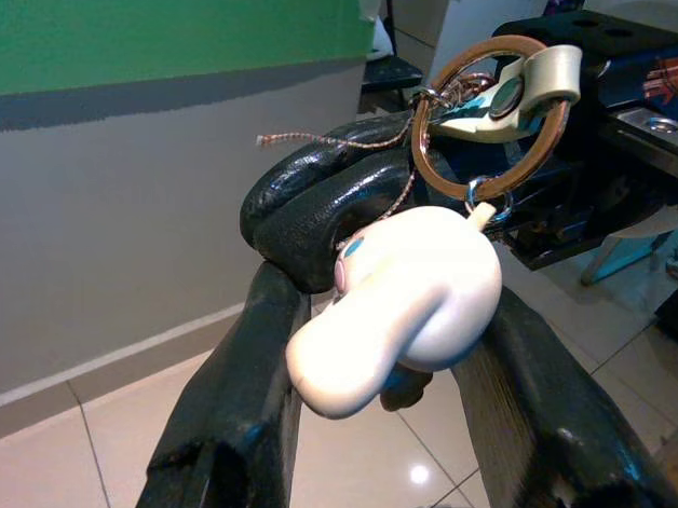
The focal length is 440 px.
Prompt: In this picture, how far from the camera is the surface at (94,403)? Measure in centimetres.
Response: 84.3 centimetres

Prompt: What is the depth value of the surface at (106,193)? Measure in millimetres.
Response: 576 millimetres

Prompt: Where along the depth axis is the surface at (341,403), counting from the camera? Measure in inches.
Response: 2.4 inches

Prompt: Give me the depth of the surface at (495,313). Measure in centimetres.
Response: 7.2 centimetres

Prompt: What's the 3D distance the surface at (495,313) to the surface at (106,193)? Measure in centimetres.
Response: 61.0 centimetres

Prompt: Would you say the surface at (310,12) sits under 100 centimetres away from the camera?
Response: yes

